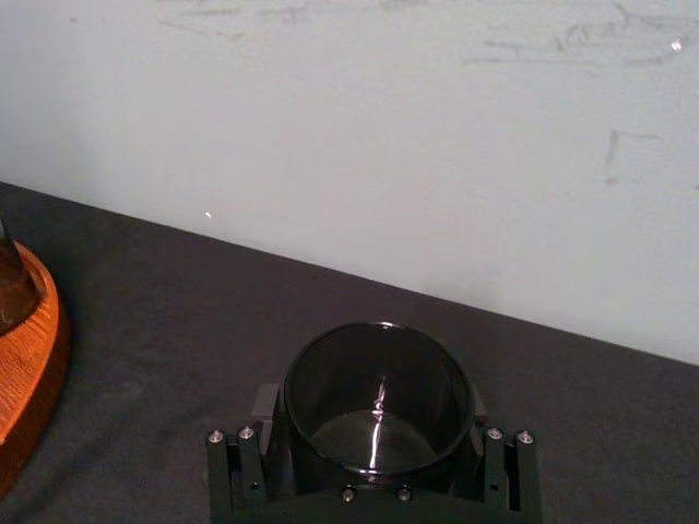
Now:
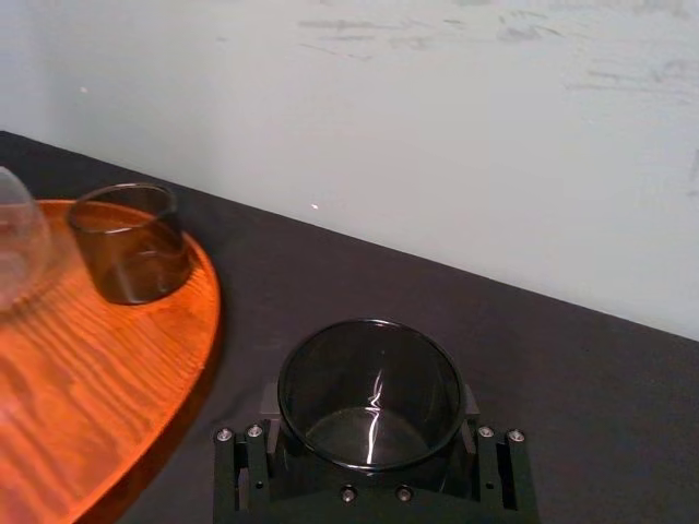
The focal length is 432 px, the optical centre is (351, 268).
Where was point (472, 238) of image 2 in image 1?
[380, 243]
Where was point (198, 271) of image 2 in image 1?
[45, 301]
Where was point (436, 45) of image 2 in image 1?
[312, 16]
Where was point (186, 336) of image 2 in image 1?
[10, 390]
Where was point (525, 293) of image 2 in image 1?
[443, 302]
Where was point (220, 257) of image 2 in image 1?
[83, 281]
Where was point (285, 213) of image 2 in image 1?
[175, 224]
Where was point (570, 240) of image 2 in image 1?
[485, 240]
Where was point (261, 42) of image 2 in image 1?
[115, 20]
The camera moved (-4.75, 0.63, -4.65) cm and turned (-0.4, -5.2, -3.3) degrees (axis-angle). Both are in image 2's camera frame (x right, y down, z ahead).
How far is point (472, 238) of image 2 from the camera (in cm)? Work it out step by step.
Match in image 1: (380, 243)
Lens distortion: small
Without the rotation = (380, 243) rotated by (0.4, 5.2, 3.3) degrees = (421, 243)
Parallax in x = 421 − 472 = -51 px
Pixels from centre = 421 − 351 = 70 px
Depth = (focal length × move right − pixels from centre × move ahead) / parallax = (432 × (-4.75) − 70 × (-4.65)) / (-51) = (-2052 − (-325.5)) / (-51) = -1726.5 / (-51) = 33.9 cm
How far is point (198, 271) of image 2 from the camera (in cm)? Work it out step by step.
Match in image 1: (45, 301)
Lens distortion: small
Without the rotation = (45, 301) rotated by (0.4, 5.2, 3.3) degrees = (99, 281)
Parallax in x = 99 − 198 = -99 px
Pixels from centre = 99 − 351 = -252 px
Depth = (focal length × move right − pixels from centre × move ahead) / parallax = (432 × (-4.75) − (-252) × (-4.65)) / (-99) = (-2052 − 1171.8) / (-99) = -3223.8 / (-99) = 32.6 cm
